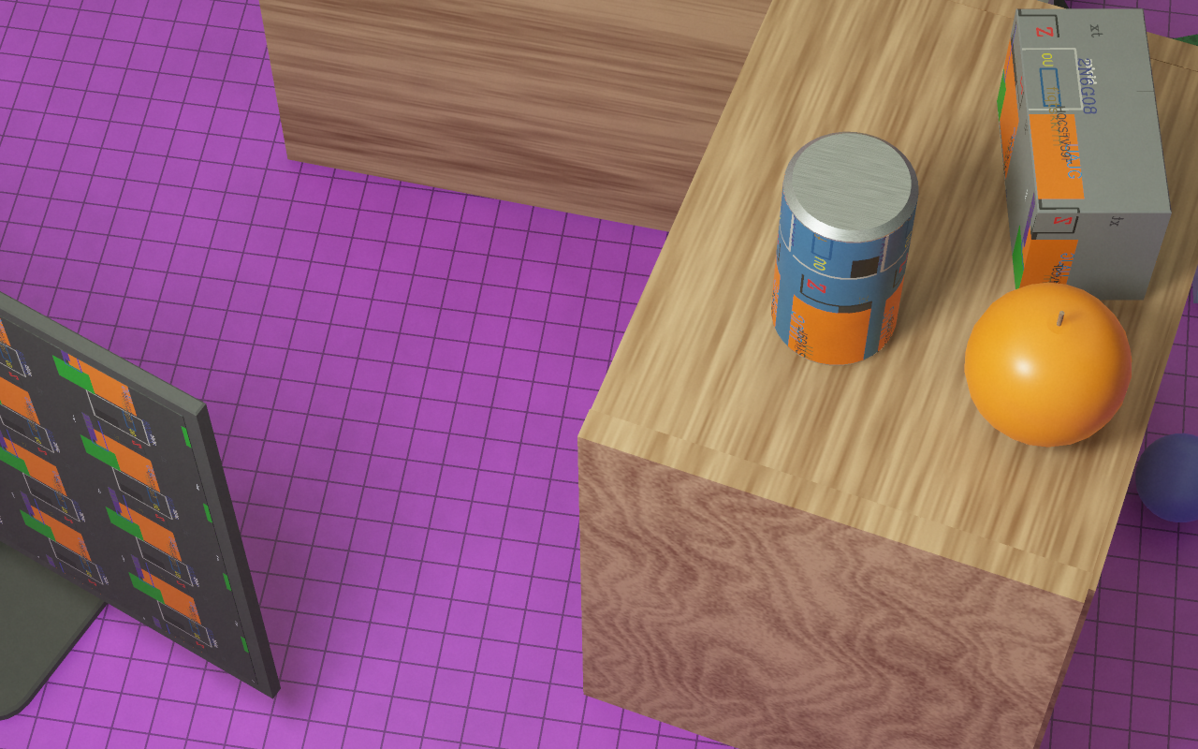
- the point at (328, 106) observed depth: 5.7 feet
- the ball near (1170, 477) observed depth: 5.3 feet
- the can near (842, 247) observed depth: 4.1 feet
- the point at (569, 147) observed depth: 5.6 feet
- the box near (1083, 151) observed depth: 4.3 feet
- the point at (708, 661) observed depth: 4.9 feet
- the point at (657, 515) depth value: 4.5 feet
